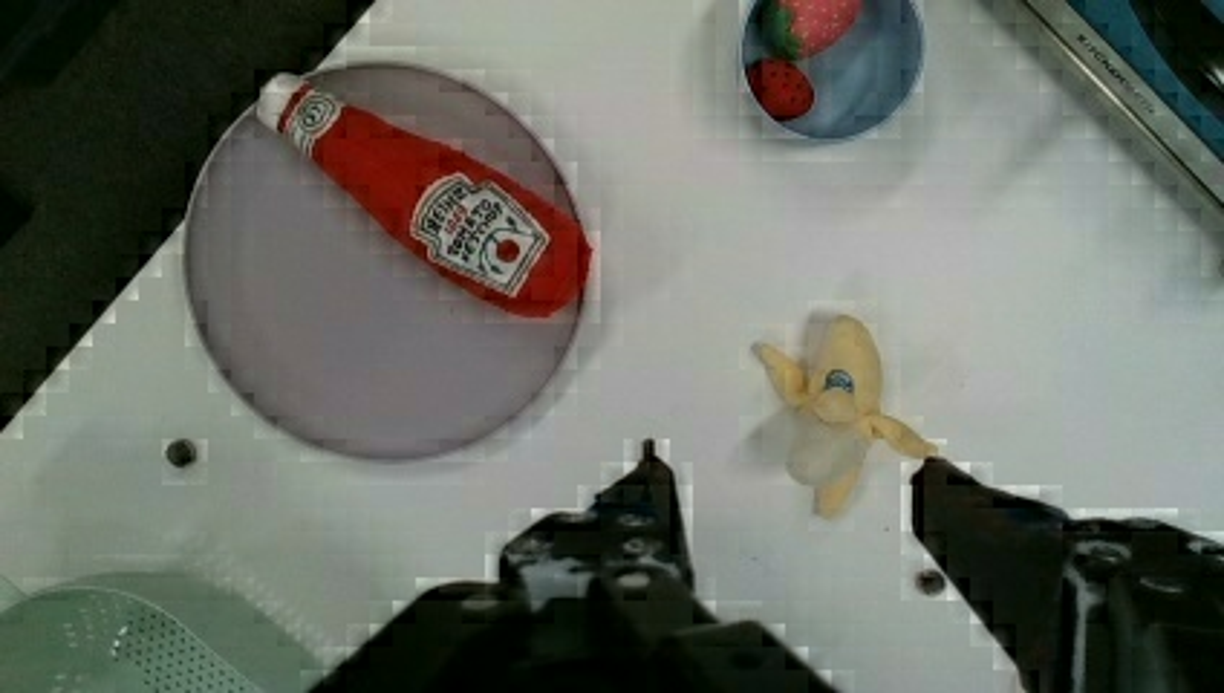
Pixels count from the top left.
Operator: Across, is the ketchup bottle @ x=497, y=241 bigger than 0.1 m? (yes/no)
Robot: no
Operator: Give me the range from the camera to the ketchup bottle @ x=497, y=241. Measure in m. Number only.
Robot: 0.506
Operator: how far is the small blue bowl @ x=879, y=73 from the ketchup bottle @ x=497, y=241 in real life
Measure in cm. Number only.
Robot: 24.8
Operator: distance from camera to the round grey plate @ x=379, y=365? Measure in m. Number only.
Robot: 0.552
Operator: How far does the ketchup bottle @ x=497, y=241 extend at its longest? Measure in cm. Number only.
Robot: 22.9
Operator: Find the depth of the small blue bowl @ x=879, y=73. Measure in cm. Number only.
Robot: 53.3
